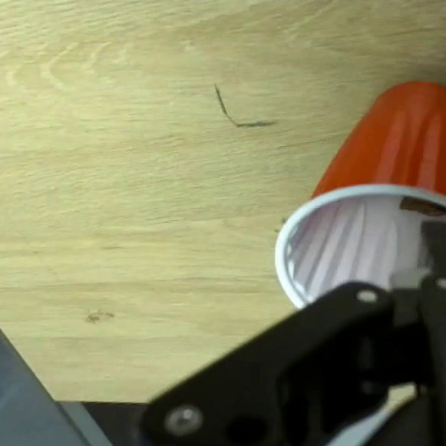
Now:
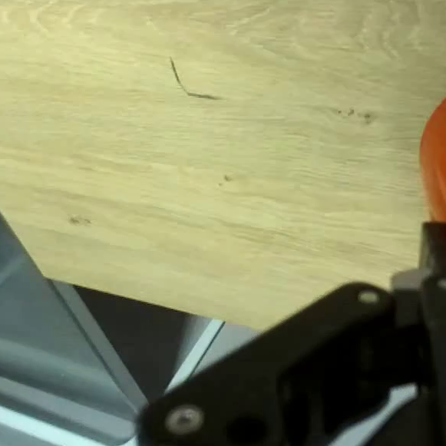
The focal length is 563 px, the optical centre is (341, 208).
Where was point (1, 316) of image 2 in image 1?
out of view
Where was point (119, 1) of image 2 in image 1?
[152, 29]
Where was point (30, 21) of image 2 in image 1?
[42, 76]
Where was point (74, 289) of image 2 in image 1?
[86, 411]
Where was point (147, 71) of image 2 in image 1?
[186, 108]
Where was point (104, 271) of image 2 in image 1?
[130, 375]
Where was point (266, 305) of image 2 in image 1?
hidden
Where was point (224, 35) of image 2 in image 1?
[281, 44]
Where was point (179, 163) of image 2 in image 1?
[225, 215]
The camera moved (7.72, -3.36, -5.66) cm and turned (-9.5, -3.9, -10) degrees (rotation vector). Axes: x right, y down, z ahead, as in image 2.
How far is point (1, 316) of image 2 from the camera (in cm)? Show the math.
Match in image 1: out of view, so can't triangulate
Estimated depth ~ 81.2 cm
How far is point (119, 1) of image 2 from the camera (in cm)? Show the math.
Match in image 1: (152, 29)
Lens distortion: small
Corrected for the turn = (152, 29) rotated by (9.5, 3.9, 10) degrees = (225, -105)
Shift in x = 225 - 119 = 106 px
Pixels from centre = 225 - 341 = -116 px
Depth = (focal length * move right - pixels from centre * move ahead) / shift = (563 * 7.72 - (-116) * (-5.66)) / 106 = (4346.36 - 656.56) / 106 = 3689.8 / 106 = 34.8 cm
